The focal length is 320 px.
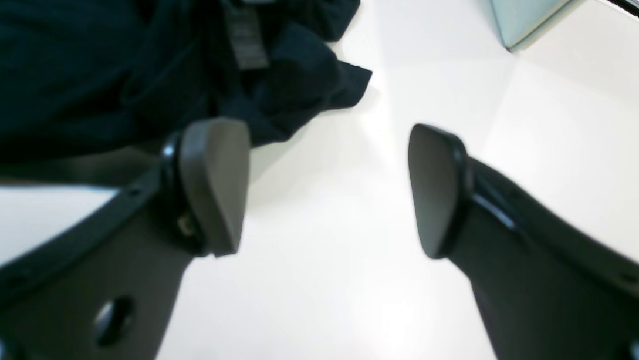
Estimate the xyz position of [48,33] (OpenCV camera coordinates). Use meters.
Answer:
(-0.191, -0.104, 0.227)

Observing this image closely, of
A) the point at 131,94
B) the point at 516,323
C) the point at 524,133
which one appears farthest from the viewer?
the point at 524,133

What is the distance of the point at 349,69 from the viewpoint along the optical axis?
0.284m

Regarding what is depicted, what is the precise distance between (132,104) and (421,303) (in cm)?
23.5

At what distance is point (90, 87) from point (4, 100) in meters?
0.052

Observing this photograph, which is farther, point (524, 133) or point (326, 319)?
point (524, 133)

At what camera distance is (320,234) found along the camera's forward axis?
0.239 meters

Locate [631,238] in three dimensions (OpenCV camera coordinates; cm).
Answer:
(34.3, 6.4, 34.3)

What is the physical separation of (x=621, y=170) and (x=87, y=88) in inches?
21.73

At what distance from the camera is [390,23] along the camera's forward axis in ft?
1.118

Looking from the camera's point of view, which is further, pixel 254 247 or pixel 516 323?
pixel 254 247

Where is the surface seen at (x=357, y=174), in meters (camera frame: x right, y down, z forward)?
(0.032, -0.005, 0.266)

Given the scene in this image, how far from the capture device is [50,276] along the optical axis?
0.053 metres

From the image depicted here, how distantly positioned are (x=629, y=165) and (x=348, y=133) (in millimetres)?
384

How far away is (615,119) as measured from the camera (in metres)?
0.416

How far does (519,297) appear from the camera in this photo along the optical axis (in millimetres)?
66

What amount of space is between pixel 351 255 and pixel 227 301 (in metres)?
0.091

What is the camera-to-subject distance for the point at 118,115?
0.194 meters

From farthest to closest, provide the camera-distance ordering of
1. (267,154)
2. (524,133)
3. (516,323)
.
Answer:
(524,133) → (267,154) → (516,323)

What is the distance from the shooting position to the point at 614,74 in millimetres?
459

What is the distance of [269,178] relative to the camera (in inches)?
9.50

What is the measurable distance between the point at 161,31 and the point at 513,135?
34.2 cm
